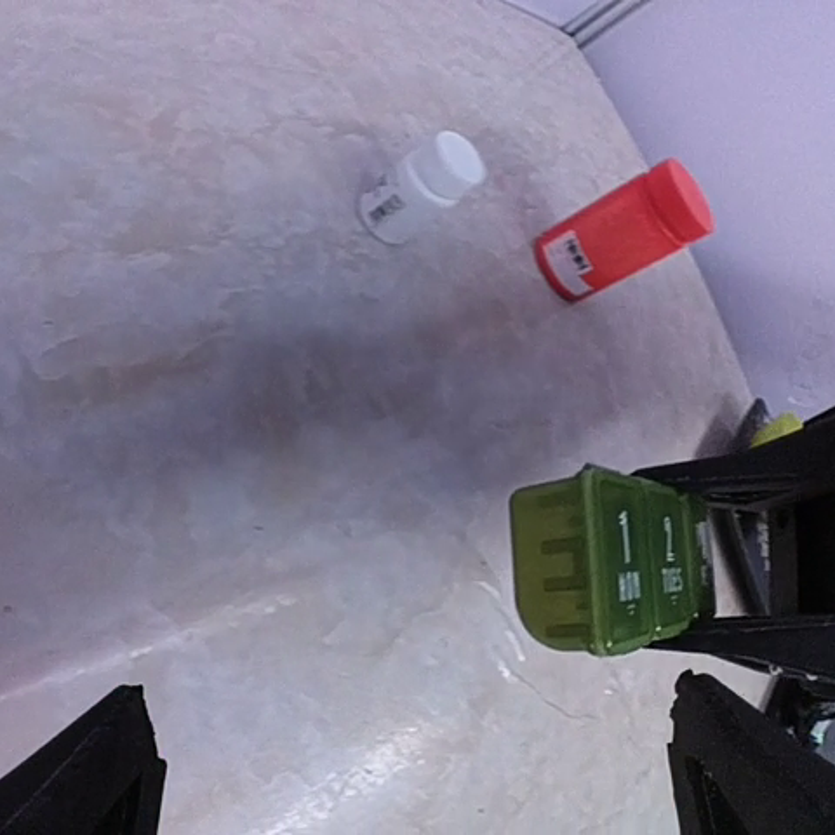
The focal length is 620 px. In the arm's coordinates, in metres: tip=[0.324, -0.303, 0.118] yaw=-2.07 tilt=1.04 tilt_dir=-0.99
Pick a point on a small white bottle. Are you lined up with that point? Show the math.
Small white bottle: at (432, 178)
Going straight down, the gripper lands at: (192, 692)
Gap right in the picture ≈ 0.066 m
Gap up in the picture ≈ 0.208 m
Picture right, in the arm's axes = (cos(yaw), sin(yaw)) = (cos(-2.07), sin(-2.07)) = (-0.479, -0.878)
Picture up, in the arm's axes = (-sin(yaw), cos(yaw)) = (0.878, -0.479)
Move = gap right × picture right + gap up × picture up = 0.066 × (-0.479, -0.878) + 0.208 × (0.878, -0.479) = (0.151, -0.158) m
Goal = tip + move = (0.324, -0.303) + (0.151, -0.158) = (0.475, -0.461) m
Length of the move = √(0.151² + (-0.158)²) = 0.219 m
Lined up (within 0.02 m)? 0.219 ≥ 0.02, so no
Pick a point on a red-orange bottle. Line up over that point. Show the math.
Red-orange bottle: at (656, 213)
Going straight down, the gripper lands at: (192, 692)
Gap right in the picture ≈ 0.201 m
Gap up in the picture ≈ 0.239 m
Picture right, in the arm's axes = (cos(yaw), sin(yaw)) = (cos(-2.07), sin(-2.07)) = (-0.479, -0.878)
Picture up, in the arm's axes = (-sin(yaw), cos(yaw)) = (0.878, -0.479)
Move = gap right × picture right + gap up × picture up = 0.201 × (-0.479, -0.878) + 0.239 × (0.878, -0.479) = (0.114, -0.291) m
Goal = tip + move = (0.324, -0.303) + (0.114, -0.291) = (0.438, -0.594) m
Length of the move = √(0.114² + (-0.291)²) = 0.313 m
Lined up before the move (within 0.02 m)? 0.313 ≥ 0.02, so no
